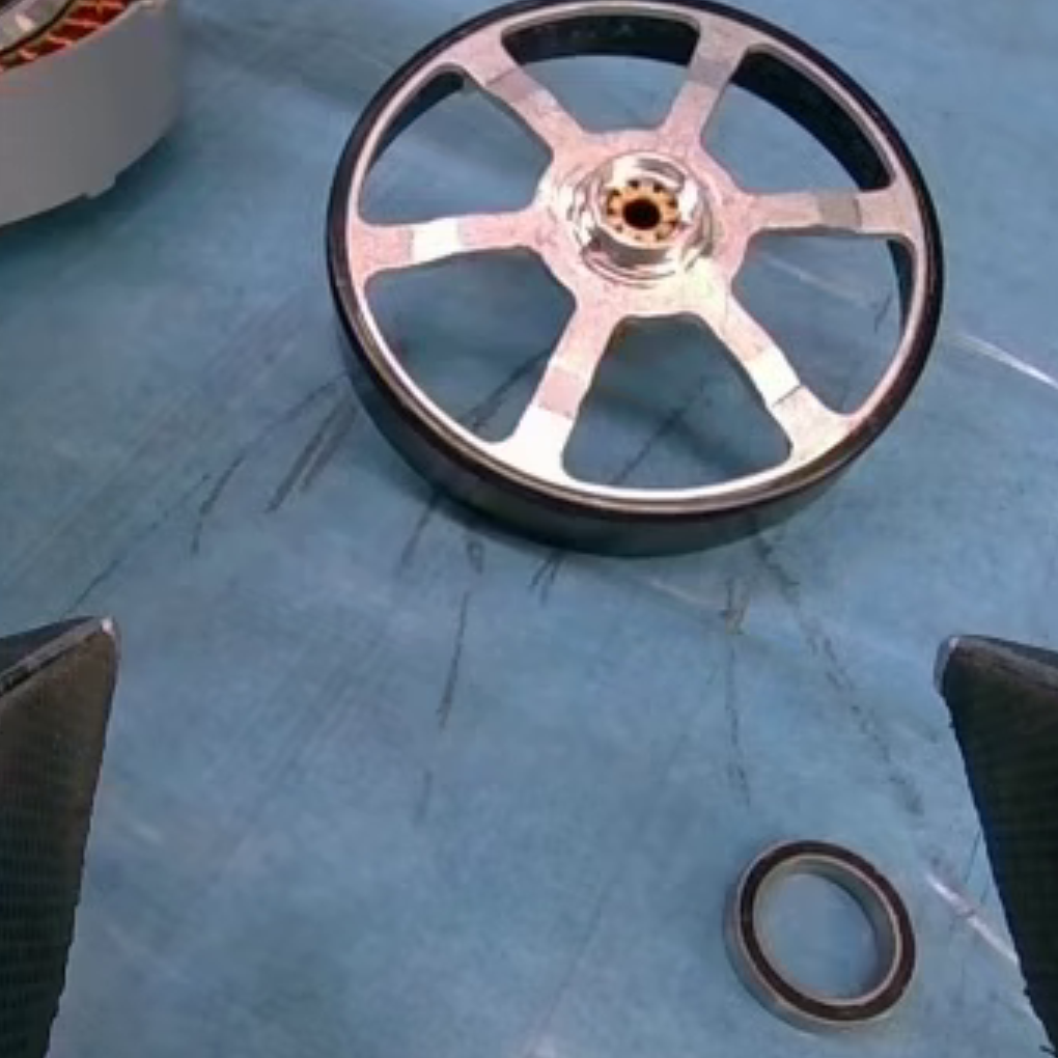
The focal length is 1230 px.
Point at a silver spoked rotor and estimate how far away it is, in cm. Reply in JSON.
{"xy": [639, 222], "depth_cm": 16.9}
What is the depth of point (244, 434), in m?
0.178
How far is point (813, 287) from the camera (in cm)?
20.4
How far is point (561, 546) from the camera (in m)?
0.169
